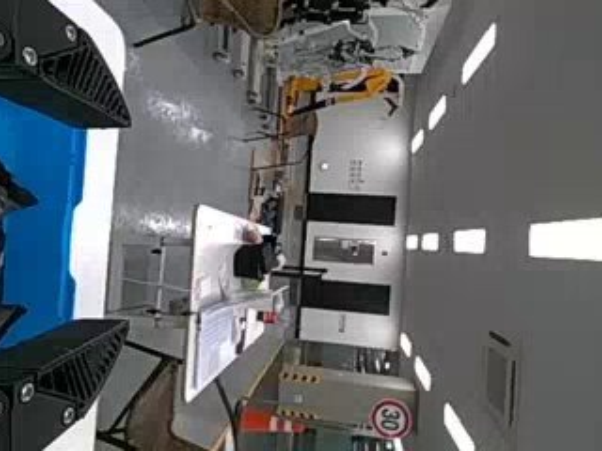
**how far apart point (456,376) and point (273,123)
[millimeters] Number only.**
4062

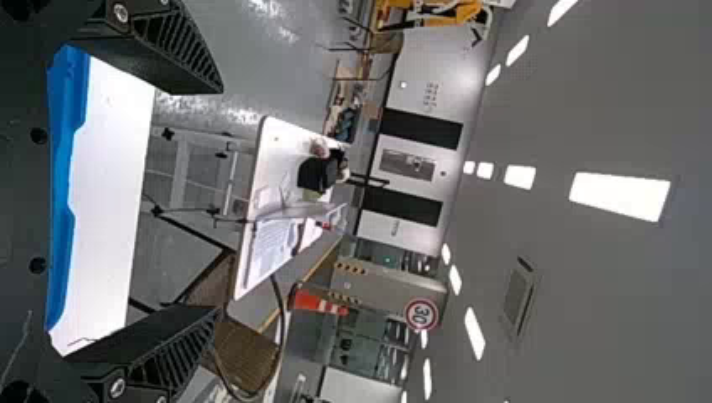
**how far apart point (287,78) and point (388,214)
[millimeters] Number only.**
6160

